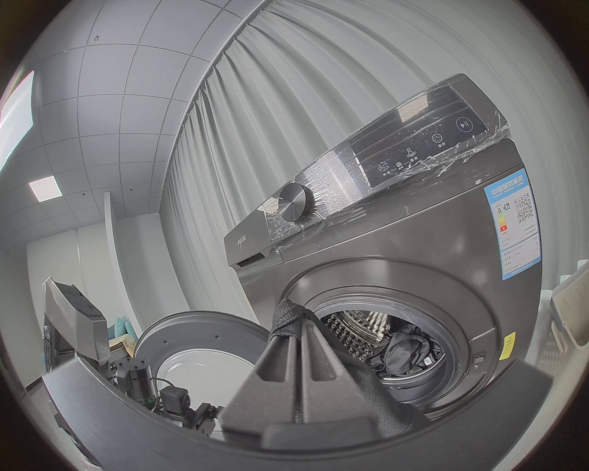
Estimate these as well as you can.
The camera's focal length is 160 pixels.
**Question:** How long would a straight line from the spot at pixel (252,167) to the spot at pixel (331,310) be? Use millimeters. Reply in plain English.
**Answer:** Straight line: 1030 mm.

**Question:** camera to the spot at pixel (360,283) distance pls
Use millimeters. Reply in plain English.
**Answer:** It's roughly 222 mm from the lens.

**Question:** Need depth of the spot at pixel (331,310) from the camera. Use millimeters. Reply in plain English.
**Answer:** Its depth is about 256 mm.

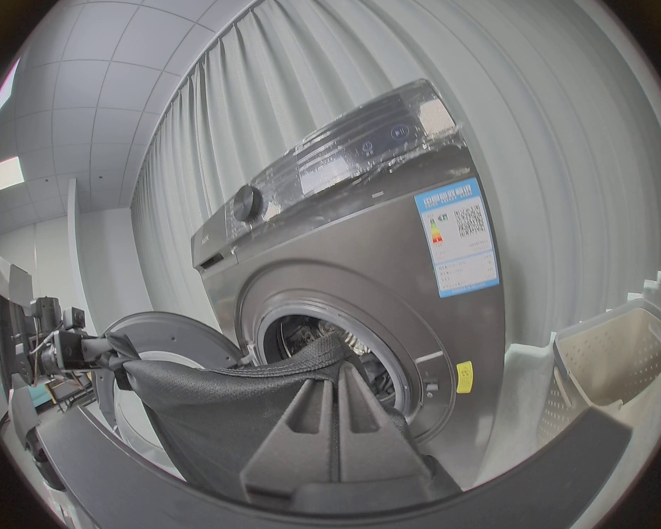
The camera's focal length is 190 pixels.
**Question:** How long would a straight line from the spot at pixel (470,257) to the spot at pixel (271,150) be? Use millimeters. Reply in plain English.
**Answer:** Straight line: 1028 mm.

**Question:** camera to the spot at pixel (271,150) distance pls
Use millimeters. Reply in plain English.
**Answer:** It's roughly 864 mm from the lens.

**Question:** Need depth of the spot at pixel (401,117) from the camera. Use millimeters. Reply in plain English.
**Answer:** Its depth is about 155 mm.

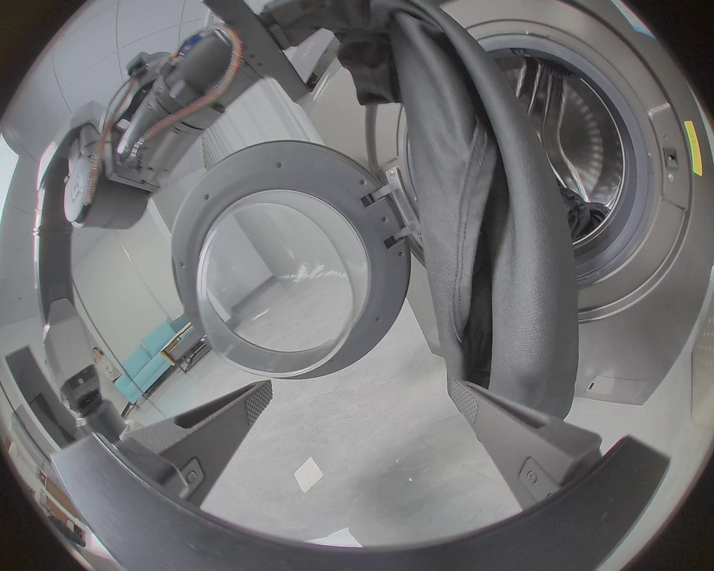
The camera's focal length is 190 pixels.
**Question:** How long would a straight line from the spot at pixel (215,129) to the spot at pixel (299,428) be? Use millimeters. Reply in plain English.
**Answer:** Straight line: 3166 mm.

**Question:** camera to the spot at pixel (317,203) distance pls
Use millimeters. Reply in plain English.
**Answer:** It's roughly 279 mm from the lens.

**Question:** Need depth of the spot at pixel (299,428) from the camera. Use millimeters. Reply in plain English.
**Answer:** Its depth is about 571 mm.

